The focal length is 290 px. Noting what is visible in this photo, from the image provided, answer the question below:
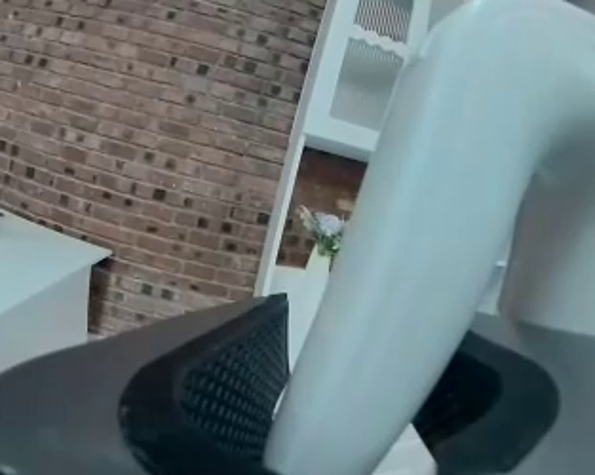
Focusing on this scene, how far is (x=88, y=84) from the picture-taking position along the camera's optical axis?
88.0 cm

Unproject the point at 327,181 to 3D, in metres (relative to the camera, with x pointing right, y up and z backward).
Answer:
(0.116, 0.214, -1.093)

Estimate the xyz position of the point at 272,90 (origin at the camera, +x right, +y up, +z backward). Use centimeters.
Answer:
(-10.6, 54.7, -98.3)

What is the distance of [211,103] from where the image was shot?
966mm

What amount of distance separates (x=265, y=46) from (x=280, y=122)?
1.027 feet

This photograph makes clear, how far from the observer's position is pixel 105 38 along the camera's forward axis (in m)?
0.842

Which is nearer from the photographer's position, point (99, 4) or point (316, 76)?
point (316, 76)

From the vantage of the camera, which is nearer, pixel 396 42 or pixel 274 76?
pixel 396 42

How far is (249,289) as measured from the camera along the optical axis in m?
1.147

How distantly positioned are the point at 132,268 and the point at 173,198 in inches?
12.57

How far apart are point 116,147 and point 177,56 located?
0.411 metres

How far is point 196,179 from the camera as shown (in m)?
1.026

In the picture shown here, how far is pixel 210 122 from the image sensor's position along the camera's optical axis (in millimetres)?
983

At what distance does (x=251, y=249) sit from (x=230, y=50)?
76.8 cm

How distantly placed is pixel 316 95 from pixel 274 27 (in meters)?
0.515

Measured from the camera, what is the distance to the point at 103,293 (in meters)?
1.074

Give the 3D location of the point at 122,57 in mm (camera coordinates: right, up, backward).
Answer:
(-697, 628, -874)

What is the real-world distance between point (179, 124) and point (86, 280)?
628 millimetres

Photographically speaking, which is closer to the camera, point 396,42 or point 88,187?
point 396,42

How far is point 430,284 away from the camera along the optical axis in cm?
5.5

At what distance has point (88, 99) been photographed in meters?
0.896
